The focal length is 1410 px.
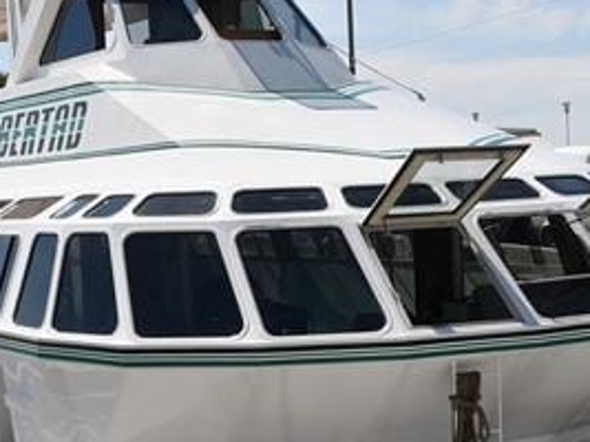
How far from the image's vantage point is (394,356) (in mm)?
6894

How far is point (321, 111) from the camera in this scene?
8.85 m

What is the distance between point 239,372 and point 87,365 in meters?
0.83

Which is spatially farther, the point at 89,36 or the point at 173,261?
the point at 89,36

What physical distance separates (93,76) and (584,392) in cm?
383

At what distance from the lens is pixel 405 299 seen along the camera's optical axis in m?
7.20

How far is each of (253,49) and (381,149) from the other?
5.99 ft

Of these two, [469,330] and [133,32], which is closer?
[469,330]

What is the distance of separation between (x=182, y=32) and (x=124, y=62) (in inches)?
17.4

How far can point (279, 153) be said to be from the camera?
7.99m

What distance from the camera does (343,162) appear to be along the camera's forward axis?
7.82 meters

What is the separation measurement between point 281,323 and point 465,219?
114 centimetres

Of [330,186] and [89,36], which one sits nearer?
[330,186]

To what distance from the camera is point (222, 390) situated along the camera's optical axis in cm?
705

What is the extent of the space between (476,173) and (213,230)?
4.98ft

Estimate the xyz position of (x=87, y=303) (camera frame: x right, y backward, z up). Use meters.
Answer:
(-1.09, -7.42, -0.44)

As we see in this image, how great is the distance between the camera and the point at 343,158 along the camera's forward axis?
790cm

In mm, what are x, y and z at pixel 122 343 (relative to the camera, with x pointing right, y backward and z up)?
(-864, -7053, -614)

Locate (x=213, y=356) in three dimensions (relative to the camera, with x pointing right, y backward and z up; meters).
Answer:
(-0.40, -6.94, -0.67)

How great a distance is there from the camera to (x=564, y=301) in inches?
293

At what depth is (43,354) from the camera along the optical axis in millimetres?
7446
